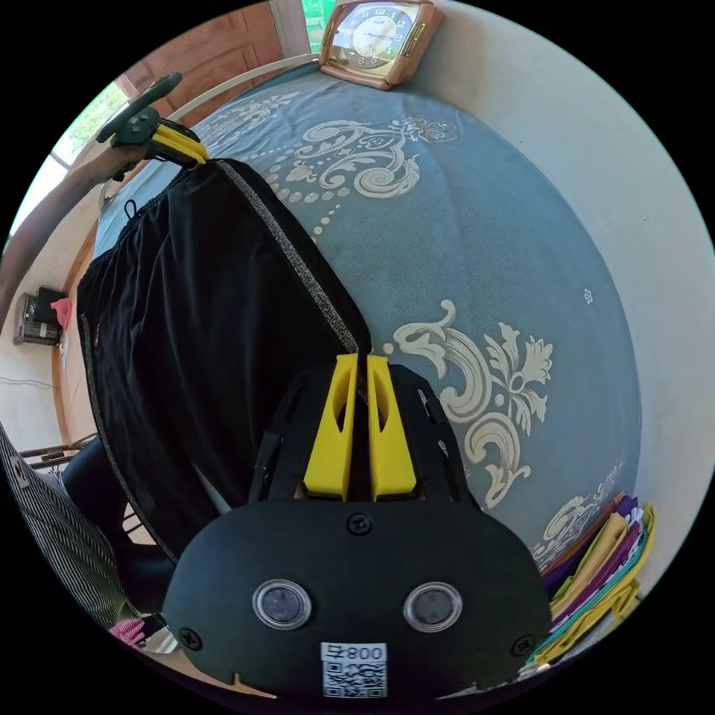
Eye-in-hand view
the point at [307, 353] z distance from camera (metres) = 0.18
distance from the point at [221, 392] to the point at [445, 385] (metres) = 0.22
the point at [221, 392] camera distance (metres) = 0.18
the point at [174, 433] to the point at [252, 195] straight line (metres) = 0.29
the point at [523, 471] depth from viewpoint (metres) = 0.18
